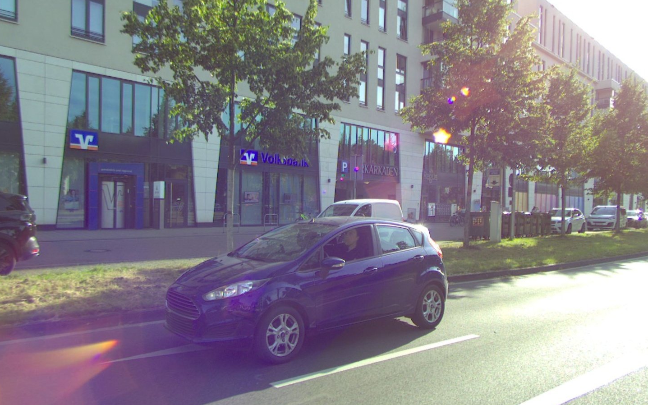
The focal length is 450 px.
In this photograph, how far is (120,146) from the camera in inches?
807

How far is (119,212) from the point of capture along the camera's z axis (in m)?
20.5

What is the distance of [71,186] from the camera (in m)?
19.3

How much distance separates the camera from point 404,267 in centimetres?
581

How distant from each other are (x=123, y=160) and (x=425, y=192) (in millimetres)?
25234

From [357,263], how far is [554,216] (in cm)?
2838

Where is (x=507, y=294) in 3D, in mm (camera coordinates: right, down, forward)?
(3487, 1695, 8867)

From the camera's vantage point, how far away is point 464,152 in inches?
716

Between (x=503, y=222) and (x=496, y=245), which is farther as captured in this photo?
(x=503, y=222)

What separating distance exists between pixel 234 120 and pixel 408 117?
8554mm

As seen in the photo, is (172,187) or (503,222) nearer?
(503,222)

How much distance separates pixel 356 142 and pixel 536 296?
2429cm

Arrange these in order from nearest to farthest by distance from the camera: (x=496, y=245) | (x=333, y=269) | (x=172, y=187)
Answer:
(x=333, y=269) < (x=496, y=245) < (x=172, y=187)

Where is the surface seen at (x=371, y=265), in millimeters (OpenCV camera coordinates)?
(546, 711, 5301)

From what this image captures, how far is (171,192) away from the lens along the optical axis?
87.1ft

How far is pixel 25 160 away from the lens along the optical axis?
17.6 meters

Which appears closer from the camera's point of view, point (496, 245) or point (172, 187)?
point (496, 245)

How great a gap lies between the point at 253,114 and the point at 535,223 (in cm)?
2029

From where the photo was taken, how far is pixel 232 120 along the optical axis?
32.9 feet

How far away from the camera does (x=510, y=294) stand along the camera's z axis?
8864 millimetres

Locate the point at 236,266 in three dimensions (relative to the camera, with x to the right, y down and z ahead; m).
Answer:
(-0.99, 0.69, 4.93)

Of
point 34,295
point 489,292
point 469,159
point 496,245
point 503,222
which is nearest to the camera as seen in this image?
point 34,295

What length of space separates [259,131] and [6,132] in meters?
13.9
